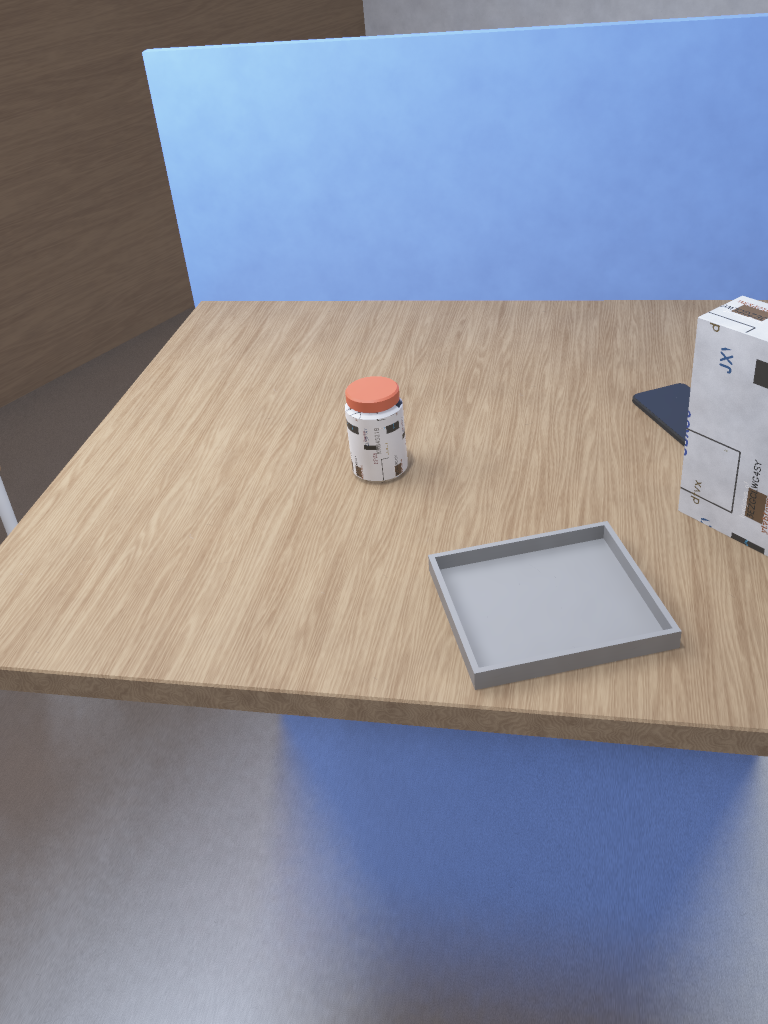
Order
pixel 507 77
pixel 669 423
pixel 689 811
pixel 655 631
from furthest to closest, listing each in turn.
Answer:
pixel 689 811
pixel 507 77
pixel 669 423
pixel 655 631

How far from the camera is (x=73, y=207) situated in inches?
128.85

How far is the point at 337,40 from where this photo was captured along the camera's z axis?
4.185 feet

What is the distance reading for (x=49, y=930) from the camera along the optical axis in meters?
1.674

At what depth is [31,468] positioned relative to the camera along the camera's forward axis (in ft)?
9.609

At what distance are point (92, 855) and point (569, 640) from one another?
1.274 m

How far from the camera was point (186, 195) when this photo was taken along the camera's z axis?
4.705 ft

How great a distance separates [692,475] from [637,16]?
122.53 inches

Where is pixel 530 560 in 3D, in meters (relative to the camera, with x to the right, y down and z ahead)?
(0.138, 0.046, 0.935)

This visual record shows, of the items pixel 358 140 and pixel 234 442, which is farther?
pixel 358 140

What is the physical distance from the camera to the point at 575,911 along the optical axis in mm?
1619

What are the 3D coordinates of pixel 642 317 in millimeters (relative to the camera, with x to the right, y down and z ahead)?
(351, -264, 1349)

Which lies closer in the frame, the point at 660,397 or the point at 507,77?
the point at 660,397

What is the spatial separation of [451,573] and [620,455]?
269 mm

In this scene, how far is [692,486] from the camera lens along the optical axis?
0.954 m

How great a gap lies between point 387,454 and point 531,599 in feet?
0.806

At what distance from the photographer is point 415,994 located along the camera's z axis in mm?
1529
